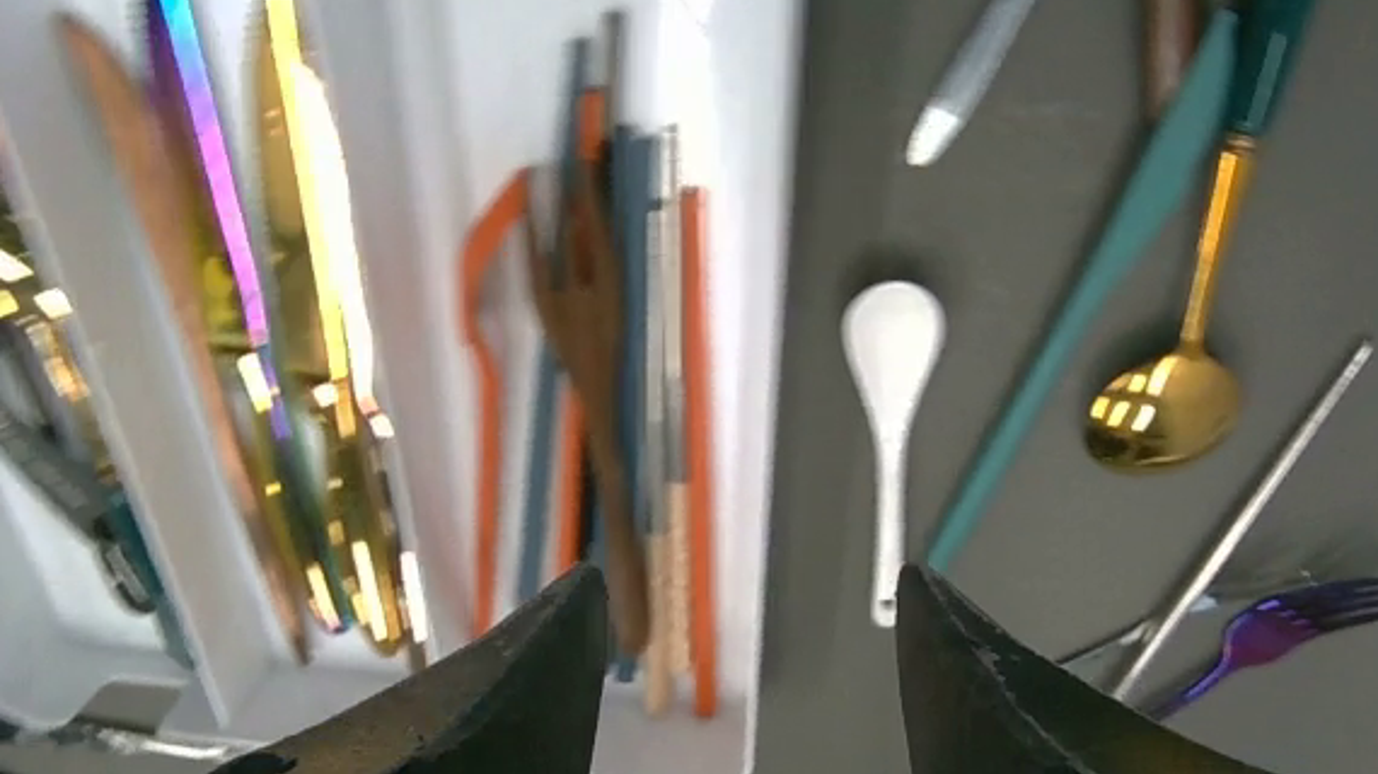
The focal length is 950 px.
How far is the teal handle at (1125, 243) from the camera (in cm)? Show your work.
Actual span: about 15.8 cm
Edges: (959, 552), (1234, 44)
Span in the image = sqrt((1234 - 959)^2 + (552 - 44)^2) = 578 px
Distance from the camera = focal length * actual span / span in the image = 950 * 15.8 / 578 = 26.0 cm
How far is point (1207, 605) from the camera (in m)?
0.305
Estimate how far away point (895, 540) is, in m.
0.295
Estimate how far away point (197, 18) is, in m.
0.226
